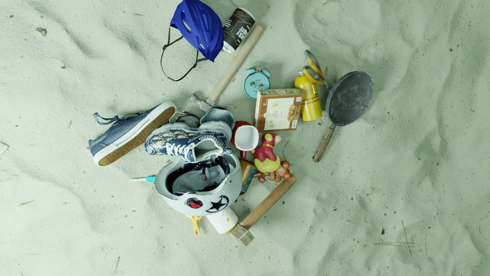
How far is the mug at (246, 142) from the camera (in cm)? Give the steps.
Opposite edges: (244, 121), (244, 159)
True size ≈ 12.5 cm
Size in pixels = 159 − 121 = 38 px
Focal length ≈ 350 px
Depth = focal length × true size ÷ size in pixels = 350 × 12.5 ÷ 38 = 115.1 cm
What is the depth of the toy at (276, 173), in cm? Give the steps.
Opposite edges: (253, 177), (290, 164)
True size ≈ 13.4 cm
Size in pixels = √((290 − 253)² + (177 − 164)²) = 39 px
Depth = focal length × true size ÷ size in pixels = 350 × 13.4 ÷ 39 = 120.3 cm
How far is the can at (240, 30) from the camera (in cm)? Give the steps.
Opposite edges: (248, 11), (222, 49)
True size ≈ 14.2 cm
Size in pixels = √((248 − 222)² + (49 − 11)²) = 46 px
Depth = focal length × true size ÷ size in pixels = 350 × 14.2 ÷ 46 = 108.0 cm
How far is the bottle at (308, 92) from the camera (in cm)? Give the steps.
Opposite edges: (302, 70), (313, 120)
True size ≈ 17.1 cm
Size in pixels = √((313 − 302)² + (120 − 70)²) = 51 px
Depth = focal length × true size ÷ size in pixels = 350 × 17.1 ÷ 51 = 117.4 cm
